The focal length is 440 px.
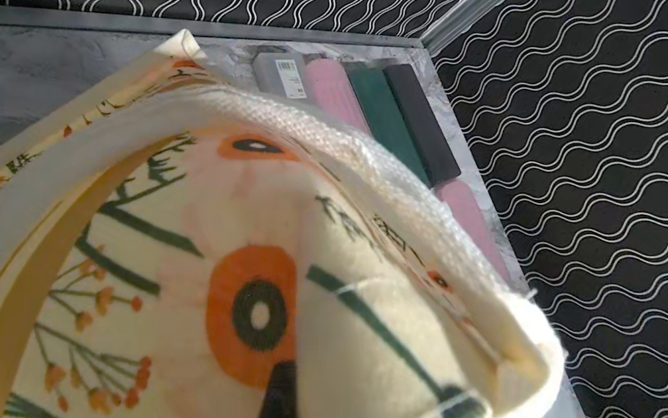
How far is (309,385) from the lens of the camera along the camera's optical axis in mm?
83

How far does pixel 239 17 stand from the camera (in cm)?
60.5

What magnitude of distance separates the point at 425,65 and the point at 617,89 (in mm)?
312

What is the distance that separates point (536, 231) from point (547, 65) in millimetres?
269

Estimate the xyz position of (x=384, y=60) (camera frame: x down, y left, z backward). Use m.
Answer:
(-0.249, -0.088, -0.760)

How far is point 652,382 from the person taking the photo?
72.0 cm

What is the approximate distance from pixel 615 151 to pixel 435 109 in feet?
0.926

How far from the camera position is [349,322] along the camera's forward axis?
0.087m

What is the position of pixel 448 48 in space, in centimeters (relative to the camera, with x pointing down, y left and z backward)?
(-31.1, -23.1, -88.2)

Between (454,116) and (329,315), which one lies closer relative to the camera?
(329,315)

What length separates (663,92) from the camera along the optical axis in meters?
0.630

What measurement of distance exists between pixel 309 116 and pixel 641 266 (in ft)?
2.406

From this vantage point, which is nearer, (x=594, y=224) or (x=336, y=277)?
(x=336, y=277)

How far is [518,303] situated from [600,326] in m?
0.769

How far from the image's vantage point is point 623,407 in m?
0.758

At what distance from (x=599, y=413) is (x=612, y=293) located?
0.189 metres

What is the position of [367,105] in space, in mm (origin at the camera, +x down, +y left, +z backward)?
(-151, -49, -663)

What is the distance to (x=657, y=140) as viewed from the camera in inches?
25.57

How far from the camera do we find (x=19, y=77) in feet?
1.330

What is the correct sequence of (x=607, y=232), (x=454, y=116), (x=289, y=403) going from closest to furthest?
(x=289, y=403) → (x=607, y=232) → (x=454, y=116)

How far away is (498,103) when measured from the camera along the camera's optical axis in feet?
2.697

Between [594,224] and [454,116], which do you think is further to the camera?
[454,116]

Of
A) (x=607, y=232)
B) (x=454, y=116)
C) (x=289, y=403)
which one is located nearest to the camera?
(x=289, y=403)
